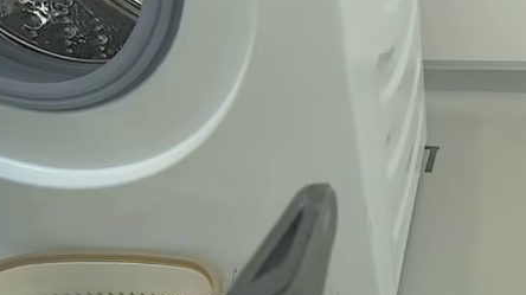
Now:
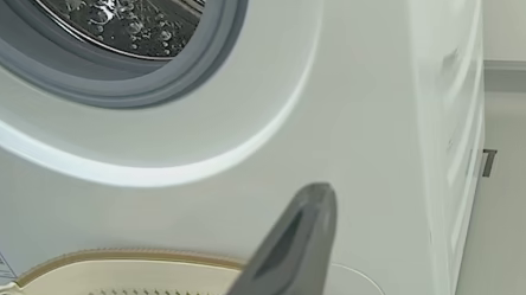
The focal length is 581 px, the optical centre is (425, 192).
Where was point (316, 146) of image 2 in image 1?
[257, 144]
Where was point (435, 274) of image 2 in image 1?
[377, 263]
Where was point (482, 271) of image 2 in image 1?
[426, 262]
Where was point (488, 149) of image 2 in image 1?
[430, 146]
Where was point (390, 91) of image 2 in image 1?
[325, 88]
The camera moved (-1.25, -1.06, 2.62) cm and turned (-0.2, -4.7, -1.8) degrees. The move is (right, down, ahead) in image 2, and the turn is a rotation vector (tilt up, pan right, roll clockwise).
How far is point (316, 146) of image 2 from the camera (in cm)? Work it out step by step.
In image 1: (257, 144)
Lens distortion: small
Corrected for the turn = (257, 144) rotated by (0.2, 4.7, 1.8) degrees = (309, 139)
Shift in x = 309 − 316 = -7 px, too small to triangulate
Depth ≈ 49.3 cm
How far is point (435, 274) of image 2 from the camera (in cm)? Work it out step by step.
In image 1: (377, 263)
Lens distortion: small
Corrected for the turn = (377, 263) rotated by (0.2, 4.7, 1.8) degrees = (423, 260)
Shift in y = 260 − 274 = -14 px
Pixels from centre = 260 − 192 = 68 px
Depth = (focal length × move down − pixels from centre × move ahead) ÷ shift = (581 × (-1.06) − 68 × 2.62) ÷ (-14) = (-615.86 − 178.16) ÷ (-14) = -794.02 ÷ (-14) = 56.7 cm
